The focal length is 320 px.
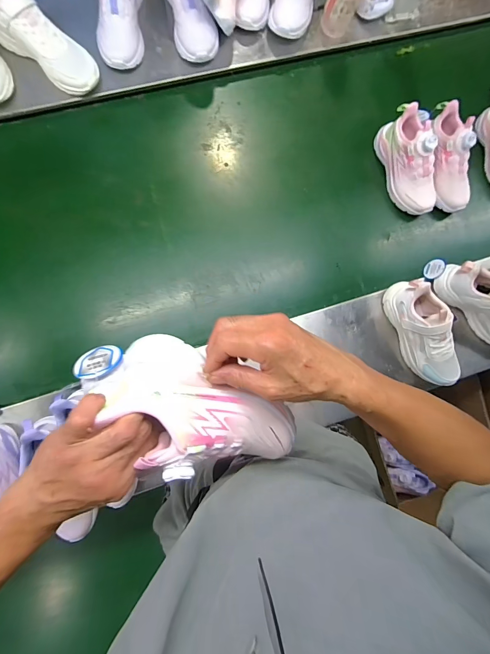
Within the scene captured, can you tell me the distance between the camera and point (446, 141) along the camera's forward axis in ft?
2.262

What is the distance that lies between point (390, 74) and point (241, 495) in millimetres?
991

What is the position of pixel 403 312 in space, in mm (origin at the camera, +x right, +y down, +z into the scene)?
(323, -30, 648)

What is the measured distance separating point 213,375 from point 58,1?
103.6 cm

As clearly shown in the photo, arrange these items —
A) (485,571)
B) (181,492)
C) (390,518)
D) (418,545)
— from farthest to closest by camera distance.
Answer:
(181,492), (390,518), (418,545), (485,571)

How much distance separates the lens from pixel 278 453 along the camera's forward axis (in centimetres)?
36.0

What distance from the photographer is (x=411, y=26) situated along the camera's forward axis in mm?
782

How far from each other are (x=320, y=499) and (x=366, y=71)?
94.5 centimetres

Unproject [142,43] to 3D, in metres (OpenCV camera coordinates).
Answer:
(-0.218, -0.604, 0.678)

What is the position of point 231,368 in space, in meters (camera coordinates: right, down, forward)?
(-0.012, 0.039, 0.299)

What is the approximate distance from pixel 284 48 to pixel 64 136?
1.746 feet

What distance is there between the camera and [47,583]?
1.677 meters

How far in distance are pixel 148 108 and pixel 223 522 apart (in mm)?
782

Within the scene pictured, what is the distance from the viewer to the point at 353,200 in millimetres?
748

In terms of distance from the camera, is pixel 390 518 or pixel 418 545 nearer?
pixel 418 545

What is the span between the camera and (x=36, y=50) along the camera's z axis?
0.607 m

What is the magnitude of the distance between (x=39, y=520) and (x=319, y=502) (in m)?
0.268

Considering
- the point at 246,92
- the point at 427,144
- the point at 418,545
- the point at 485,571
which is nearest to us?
the point at 485,571

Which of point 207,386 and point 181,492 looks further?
point 181,492

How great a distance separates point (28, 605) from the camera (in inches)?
63.04

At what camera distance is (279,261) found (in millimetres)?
712

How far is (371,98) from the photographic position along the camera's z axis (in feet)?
2.524
